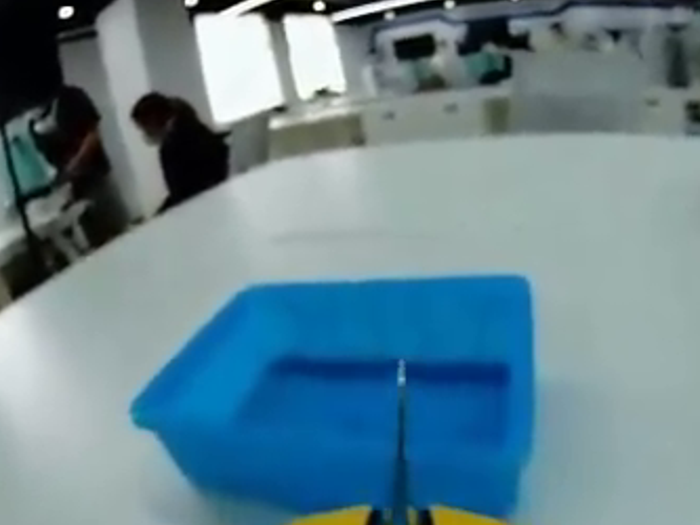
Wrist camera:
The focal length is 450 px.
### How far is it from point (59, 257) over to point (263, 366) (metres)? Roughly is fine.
It comes to 2.20 metres.

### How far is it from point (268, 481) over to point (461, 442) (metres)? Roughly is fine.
It comes to 0.09 metres.

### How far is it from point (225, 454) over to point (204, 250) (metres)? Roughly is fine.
It comes to 0.43 metres.

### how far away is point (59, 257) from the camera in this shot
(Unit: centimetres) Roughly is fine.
Roughly 193 centimetres.

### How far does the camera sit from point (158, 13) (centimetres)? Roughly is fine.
334 centimetres, roughly.

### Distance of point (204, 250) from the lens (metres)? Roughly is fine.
It's about 0.56 metres away.

